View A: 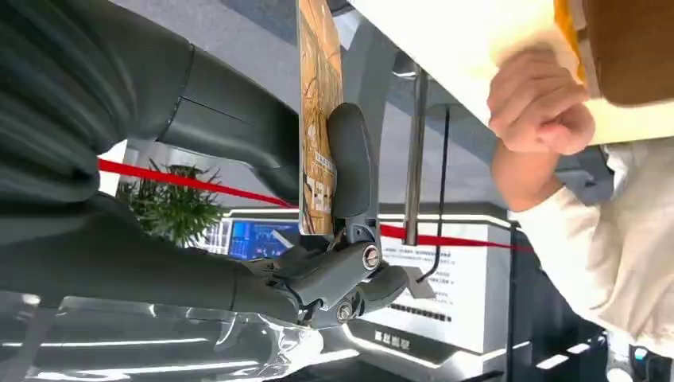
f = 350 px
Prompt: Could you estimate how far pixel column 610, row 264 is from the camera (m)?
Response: around 0.550 m

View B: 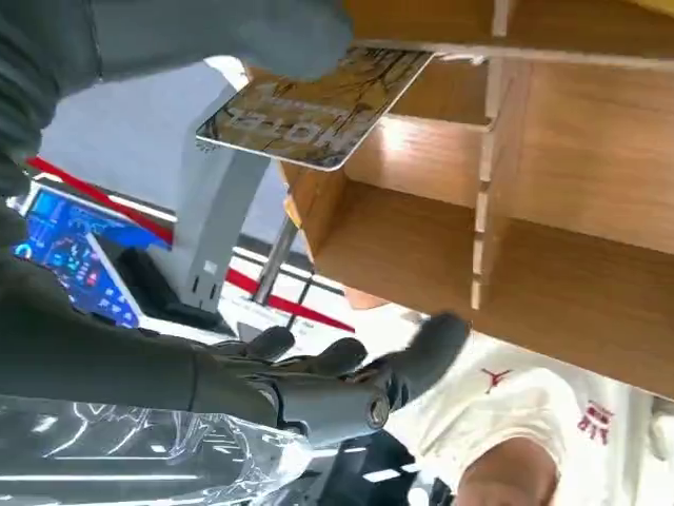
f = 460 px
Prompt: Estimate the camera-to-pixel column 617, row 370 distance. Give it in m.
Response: around 0.211 m

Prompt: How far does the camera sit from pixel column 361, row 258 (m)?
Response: around 0.270 m

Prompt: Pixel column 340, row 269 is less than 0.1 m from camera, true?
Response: no

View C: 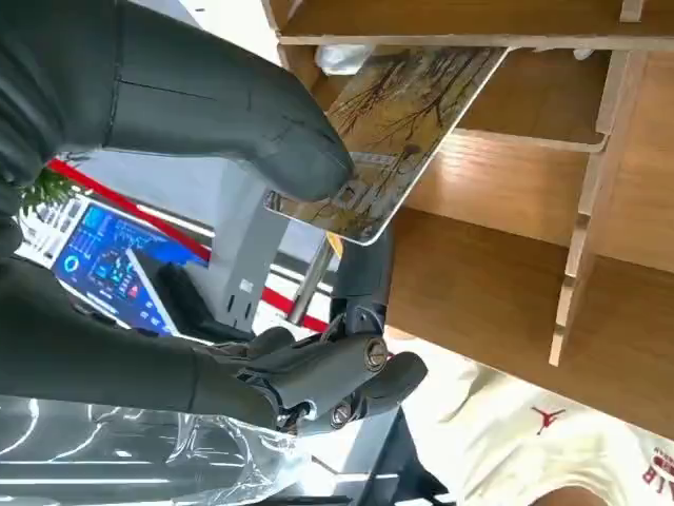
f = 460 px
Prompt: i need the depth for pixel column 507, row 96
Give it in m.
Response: around 0.138 m

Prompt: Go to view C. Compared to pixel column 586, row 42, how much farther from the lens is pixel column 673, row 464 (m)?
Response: around 0.674 m

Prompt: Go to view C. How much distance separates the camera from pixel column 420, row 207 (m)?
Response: around 0.257 m

